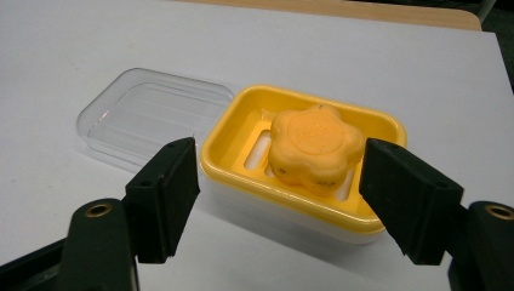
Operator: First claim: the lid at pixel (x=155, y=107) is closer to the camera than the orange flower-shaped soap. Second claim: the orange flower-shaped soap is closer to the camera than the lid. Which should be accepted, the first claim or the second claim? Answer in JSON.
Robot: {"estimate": "the second claim"}
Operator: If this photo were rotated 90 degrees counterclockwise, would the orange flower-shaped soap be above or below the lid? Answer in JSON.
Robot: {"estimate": "above"}
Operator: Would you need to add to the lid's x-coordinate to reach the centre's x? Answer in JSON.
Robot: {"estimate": "yes"}
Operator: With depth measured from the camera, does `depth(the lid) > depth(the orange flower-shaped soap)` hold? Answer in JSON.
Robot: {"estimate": "yes"}
